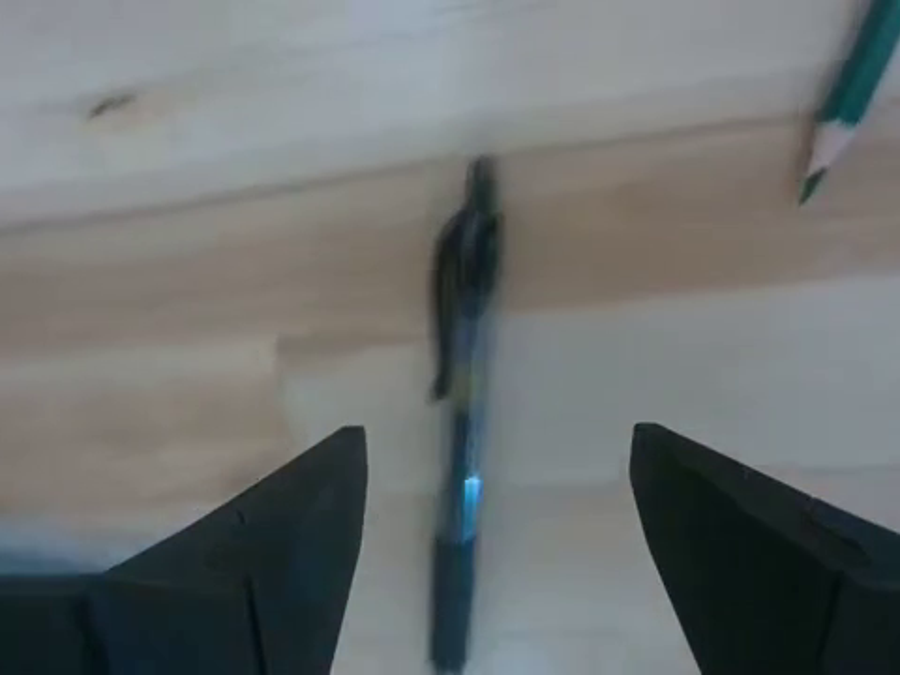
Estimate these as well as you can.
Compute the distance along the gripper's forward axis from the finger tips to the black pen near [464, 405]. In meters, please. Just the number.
0.036
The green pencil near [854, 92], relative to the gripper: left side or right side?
right
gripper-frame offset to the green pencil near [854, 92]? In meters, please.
0.070 right, then 0.060 up, then 0.031 forward
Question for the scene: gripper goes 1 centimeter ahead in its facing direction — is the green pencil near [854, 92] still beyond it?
yep
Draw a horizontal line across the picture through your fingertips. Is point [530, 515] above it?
nope
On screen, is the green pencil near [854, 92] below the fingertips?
nope
